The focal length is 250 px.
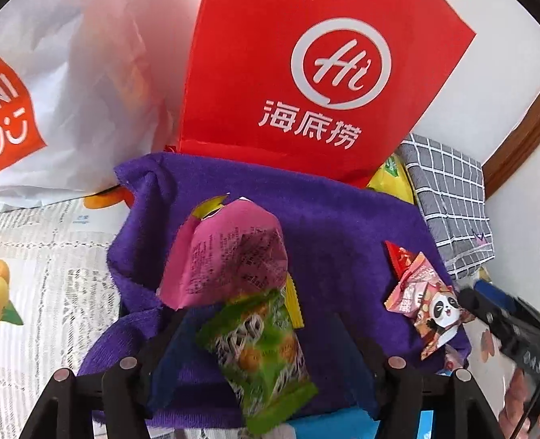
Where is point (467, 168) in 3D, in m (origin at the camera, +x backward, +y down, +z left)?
(-0.391, -0.121, -0.414)

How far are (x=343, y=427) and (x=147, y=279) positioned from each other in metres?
0.150

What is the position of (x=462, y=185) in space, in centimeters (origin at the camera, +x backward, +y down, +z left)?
(-38.4, -8.3, -38.6)

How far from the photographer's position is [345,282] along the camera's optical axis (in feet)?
0.729

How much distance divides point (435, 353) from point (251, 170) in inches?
10.00

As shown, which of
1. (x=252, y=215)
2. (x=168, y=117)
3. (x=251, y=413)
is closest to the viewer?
(x=251, y=413)

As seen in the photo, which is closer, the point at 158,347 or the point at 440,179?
the point at 158,347

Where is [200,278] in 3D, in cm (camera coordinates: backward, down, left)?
(-12.2, 3.0, 3.6)

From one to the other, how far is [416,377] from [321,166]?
8.63 inches

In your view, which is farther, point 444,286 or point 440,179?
point 440,179

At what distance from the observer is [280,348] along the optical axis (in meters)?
0.117

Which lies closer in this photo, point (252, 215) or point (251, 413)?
point (251, 413)

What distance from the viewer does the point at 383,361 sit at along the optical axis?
0.070 m

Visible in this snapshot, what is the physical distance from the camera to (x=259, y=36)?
0.139m

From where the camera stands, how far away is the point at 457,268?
0.273m

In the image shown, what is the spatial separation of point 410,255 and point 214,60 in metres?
0.270

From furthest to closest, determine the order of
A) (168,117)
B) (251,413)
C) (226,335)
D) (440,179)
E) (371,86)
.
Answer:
(440,179), (168,117), (371,86), (226,335), (251,413)

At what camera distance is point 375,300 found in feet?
0.724

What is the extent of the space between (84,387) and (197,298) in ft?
0.242

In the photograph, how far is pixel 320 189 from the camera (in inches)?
10.10

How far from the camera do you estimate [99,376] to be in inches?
2.30

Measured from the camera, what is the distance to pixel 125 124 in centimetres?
16.4

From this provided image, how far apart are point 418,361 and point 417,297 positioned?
0.213 ft
